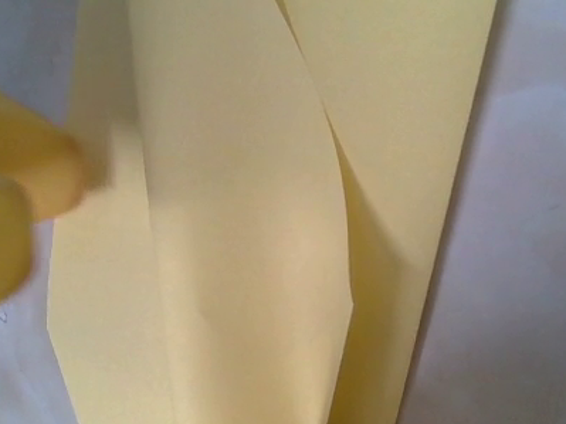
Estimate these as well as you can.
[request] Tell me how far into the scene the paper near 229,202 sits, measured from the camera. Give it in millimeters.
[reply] I'd estimate 99 mm.
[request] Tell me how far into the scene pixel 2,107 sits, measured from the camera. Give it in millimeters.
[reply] I'd estimate 117 mm.
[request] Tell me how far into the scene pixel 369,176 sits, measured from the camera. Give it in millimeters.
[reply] I'd estimate 84 mm.
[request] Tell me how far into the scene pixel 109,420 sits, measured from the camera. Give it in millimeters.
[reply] I'd estimate 131 mm.
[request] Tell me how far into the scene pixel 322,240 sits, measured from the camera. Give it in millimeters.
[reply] I'd estimate 87 mm.
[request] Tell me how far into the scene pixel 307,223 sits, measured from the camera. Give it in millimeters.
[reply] I'd estimate 89 mm.
